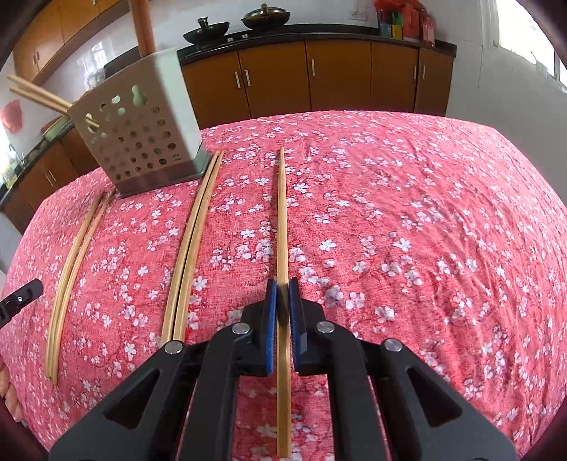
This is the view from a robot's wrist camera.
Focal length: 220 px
Calculate the distance from the single chopstick at (x=282, y=213) to the point at (x=227, y=138).
17.2 cm
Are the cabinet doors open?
No, the cabinet doors in view are closed.
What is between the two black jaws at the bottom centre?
It is a long, thin wooden stick.
From this vantage point, how far off is the point at (x=446, y=361)?
8.2 cm
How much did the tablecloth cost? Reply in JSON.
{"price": null, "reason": "The photo can't show what the tablecloth cost."}
How far does the single chopstick at (x=282, y=213) lie from the point of view of this shot?
16.7 cm
